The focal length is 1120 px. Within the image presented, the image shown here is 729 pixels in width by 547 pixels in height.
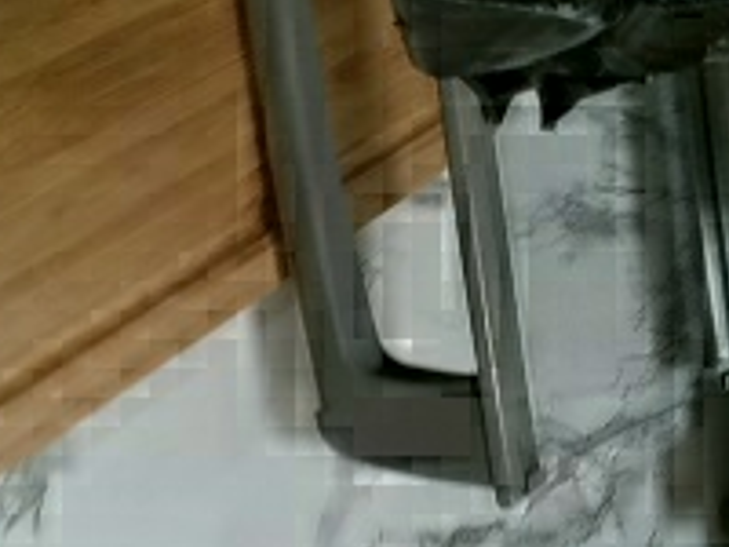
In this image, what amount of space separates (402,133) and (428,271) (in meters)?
0.05

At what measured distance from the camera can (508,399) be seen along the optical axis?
0.29m

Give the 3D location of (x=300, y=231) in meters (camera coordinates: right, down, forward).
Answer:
(-0.018, -0.012, 0.313)

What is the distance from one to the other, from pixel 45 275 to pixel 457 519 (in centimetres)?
16.9

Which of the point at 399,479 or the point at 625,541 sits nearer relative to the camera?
the point at 399,479

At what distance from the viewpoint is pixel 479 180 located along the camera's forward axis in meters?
0.29

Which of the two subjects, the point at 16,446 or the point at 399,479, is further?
the point at 399,479

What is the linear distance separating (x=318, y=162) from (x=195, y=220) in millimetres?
38

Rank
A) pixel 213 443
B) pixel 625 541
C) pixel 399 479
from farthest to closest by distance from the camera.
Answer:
pixel 625 541 > pixel 399 479 > pixel 213 443

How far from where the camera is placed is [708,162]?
424mm

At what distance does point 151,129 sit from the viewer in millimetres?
305

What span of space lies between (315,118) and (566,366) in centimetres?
15.4

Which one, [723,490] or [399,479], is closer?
[399,479]

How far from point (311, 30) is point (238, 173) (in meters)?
0.04

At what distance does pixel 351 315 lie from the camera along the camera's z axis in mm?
315

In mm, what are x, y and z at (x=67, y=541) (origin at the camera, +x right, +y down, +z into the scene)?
(-81, 73, 302)

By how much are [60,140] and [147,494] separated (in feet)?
0.34

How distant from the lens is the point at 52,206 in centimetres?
28.8

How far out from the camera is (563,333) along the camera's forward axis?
414 mm

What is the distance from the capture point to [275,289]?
32.3 cm

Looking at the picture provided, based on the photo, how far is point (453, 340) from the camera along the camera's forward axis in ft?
1.27

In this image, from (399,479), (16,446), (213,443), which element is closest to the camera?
(16,446)

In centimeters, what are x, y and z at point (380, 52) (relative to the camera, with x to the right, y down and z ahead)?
(0.5, -6.8, 35.1)
